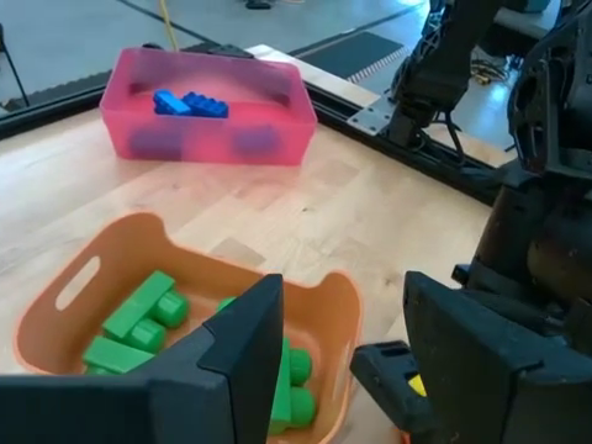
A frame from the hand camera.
> If the gripper shifted slightly right, as seen from its camera, would its distance to the green block near (109, 355) become larger or smaller?
A) smaller B) larger
B)
> If the robot kept only the right half of the image, would the part of the orange tray near (131, 250) still be visible?
A) yes B) no
B)
